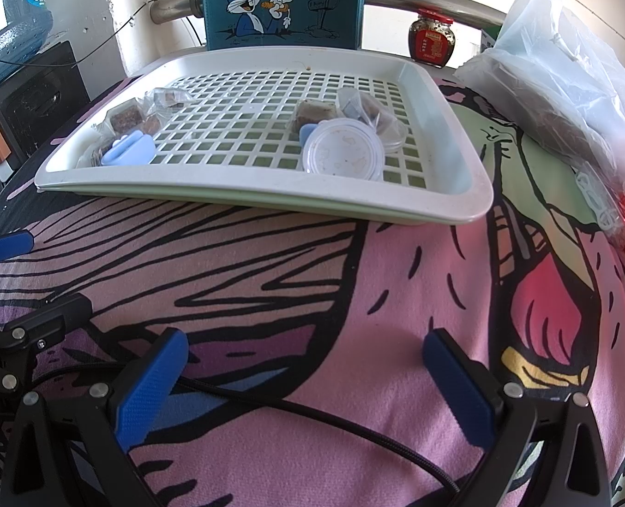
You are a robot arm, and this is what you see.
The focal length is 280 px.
| lens-to-surface at <364, 328> distance | 12 centimeters |
| larger camera distance the surface at <444, 349> or the surface at <429, 230> | the surface at <429, 230> |
| the surface at <211, 298> camera distance | 12 centimeters |
| range to the surface at <442, 83> | 30 centimeters |
| which farther the surface at <463, 325> vs the surface at <399, 425> | the surface at <463, 325> |
| 3D dist the surface at <442, 83> to the surface at <463, 325> | 33 centimeters |
